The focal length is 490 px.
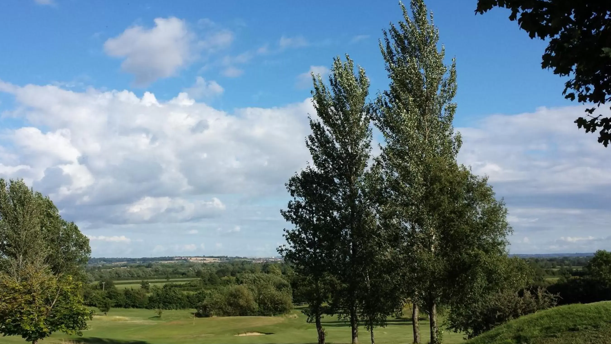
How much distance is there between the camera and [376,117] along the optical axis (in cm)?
3141

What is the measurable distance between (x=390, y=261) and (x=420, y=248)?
5.70 ft

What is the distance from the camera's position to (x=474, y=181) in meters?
26.6

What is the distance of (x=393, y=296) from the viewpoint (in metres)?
26.9

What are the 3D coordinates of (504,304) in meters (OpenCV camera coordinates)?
(8.25, 5.49, 20.46)

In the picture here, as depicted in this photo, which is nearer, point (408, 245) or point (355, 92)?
point (408, 245)

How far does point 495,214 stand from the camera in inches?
1025

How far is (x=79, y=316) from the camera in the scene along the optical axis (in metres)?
33.4

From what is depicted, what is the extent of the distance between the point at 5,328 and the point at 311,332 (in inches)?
1111

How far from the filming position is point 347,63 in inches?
1268

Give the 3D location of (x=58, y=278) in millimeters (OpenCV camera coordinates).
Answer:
(-22117, 9539, 43243)

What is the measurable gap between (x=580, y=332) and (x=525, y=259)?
3598 cm

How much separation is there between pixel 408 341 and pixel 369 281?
7662 mm

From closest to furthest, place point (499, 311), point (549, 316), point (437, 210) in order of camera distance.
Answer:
point (549, 316), point (499, 311), point (437, 210)

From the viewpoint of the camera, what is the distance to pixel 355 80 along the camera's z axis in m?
31.6

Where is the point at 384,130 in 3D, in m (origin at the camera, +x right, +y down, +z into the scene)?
(5.01, -2.62, 30.89)

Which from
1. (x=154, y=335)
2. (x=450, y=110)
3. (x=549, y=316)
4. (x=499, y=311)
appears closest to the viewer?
(x=549, y=316)

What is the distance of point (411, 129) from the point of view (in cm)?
2776

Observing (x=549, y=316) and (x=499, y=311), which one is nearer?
(x=549, y=316)

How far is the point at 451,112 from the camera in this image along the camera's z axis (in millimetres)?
30255

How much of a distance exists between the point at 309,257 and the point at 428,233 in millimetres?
8617

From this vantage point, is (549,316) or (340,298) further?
(340,298)

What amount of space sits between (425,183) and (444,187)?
1.04 metres
